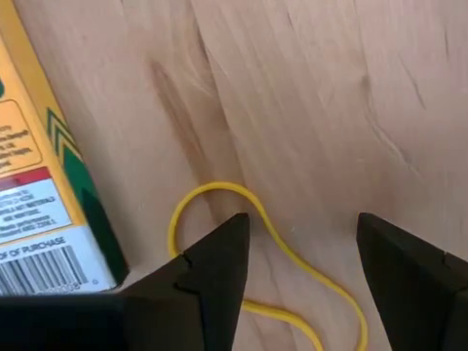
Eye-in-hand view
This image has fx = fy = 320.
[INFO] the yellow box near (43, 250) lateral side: left
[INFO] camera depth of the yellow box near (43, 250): 0.093 meters
